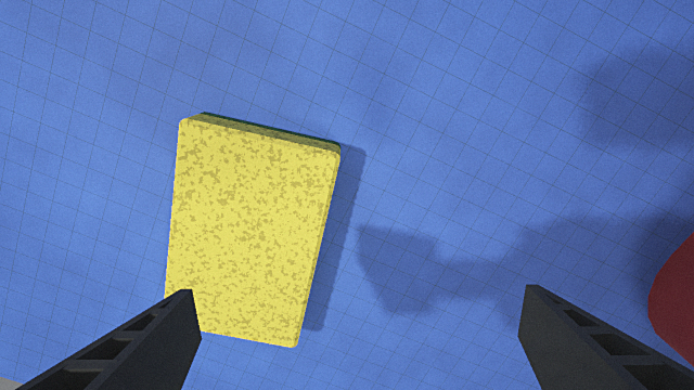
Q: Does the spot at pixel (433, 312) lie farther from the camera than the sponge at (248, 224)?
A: yes
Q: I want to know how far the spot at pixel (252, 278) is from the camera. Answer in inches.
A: 7.4 in
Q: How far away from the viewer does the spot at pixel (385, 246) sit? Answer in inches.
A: 8.4 in
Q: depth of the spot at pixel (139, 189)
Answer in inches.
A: 7.9 in
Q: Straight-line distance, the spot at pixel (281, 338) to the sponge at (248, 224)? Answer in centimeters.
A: 6.6 cm
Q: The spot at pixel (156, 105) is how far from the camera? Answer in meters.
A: 0.187 m
